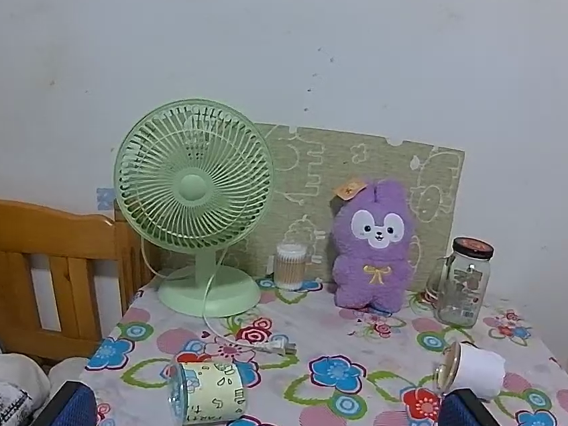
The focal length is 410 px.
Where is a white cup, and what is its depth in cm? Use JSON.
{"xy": [473, 368], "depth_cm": 44.8}
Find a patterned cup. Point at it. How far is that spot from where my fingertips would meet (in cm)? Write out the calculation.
Where the fingertips would meet: at (263, 374), depth ≈ 13.1 cm
Patterned cup: at (208, 395), depth ≈ 39.3 cm
Ahead = object depth - fingertip depth = 39.3 - 13.1 = 26.2 cm
Right of the fingertips ≈ -5.5 cm
Down from the fingertips ≈ 9.2 cm
Distance = √(ahead² + right² + down²) = √(26.2² + (-5.5)² + 9.2²) = 28.3 cm
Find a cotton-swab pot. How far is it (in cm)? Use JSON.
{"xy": [292, 264], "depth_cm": 73.5}
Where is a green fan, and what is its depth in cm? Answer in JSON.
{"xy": [197, 200], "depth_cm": 52.7}
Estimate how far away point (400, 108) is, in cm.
66.4
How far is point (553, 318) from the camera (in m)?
0.790
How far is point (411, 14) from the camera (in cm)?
59.5
